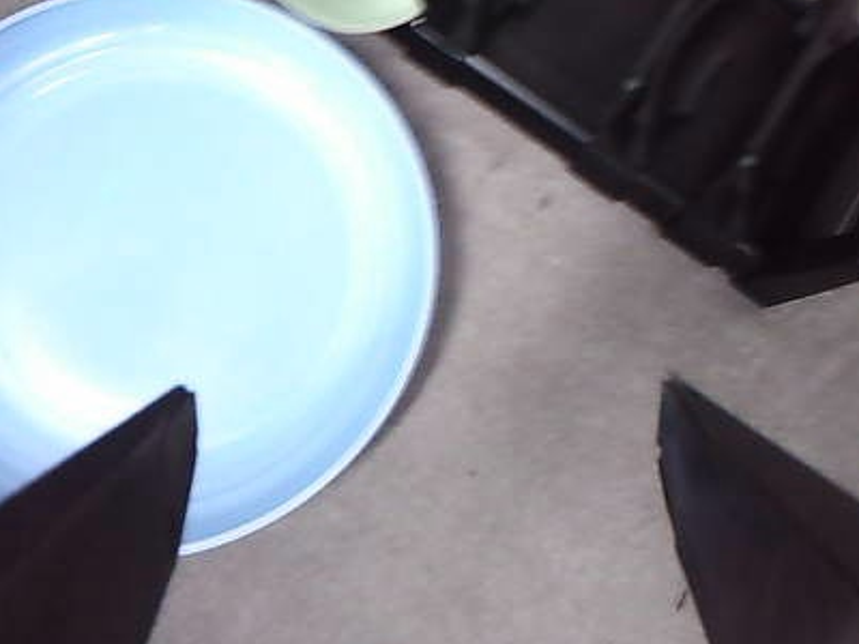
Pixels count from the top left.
> The blue plate @ <149, 187> never gets reached by a sideways scan starting at the image centre if the scan goes which way, left or right?
[A] left
[B] right
[B] right
> Is the black rack @ <726, 101> closer to the image's left edge than to its right edge?
[A] yes
[B] no
[B] no
